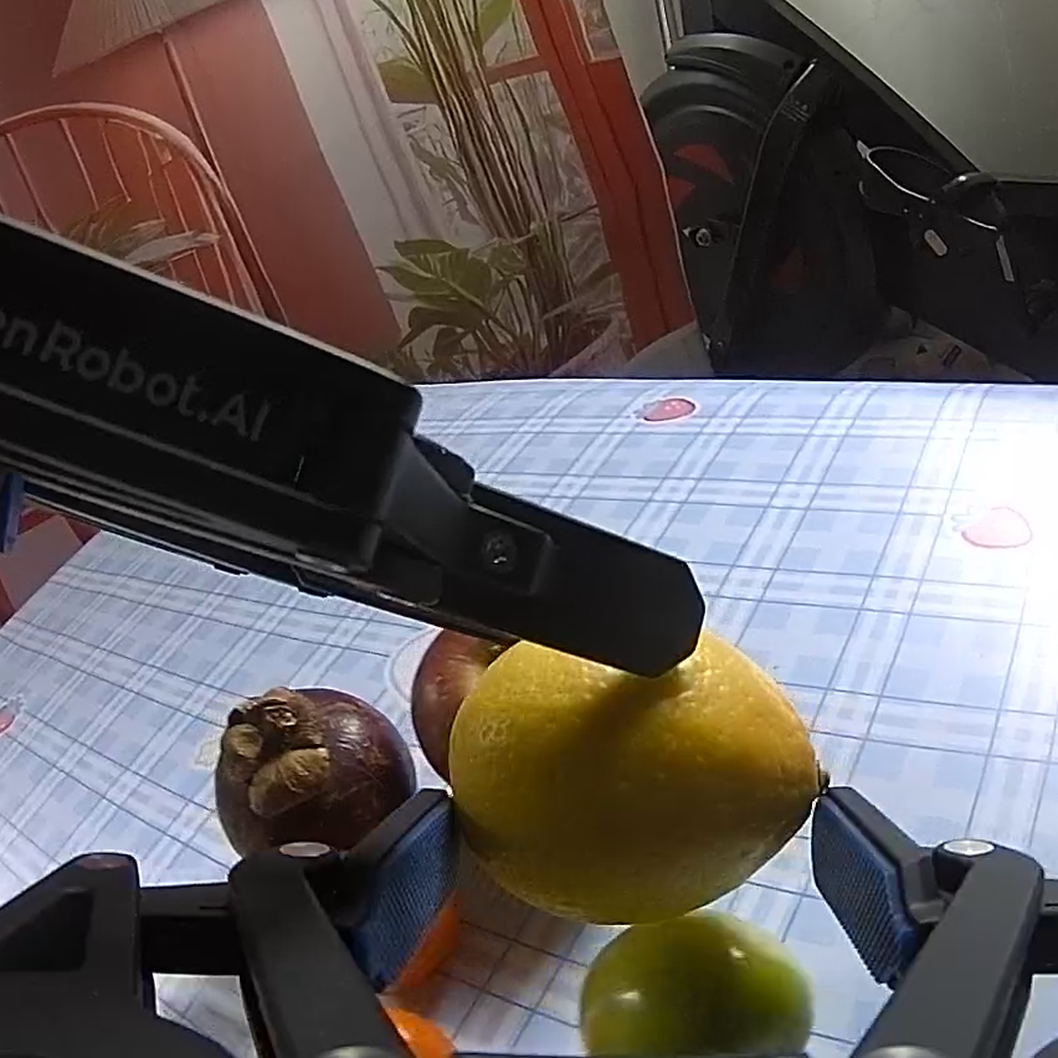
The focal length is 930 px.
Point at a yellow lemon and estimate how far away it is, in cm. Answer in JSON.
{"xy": [612, 796], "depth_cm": 12.4}
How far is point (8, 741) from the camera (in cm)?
37.7
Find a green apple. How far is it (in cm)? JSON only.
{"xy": [688, 986], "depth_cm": 13.9}
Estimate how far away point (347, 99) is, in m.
0.86
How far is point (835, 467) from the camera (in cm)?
35.1
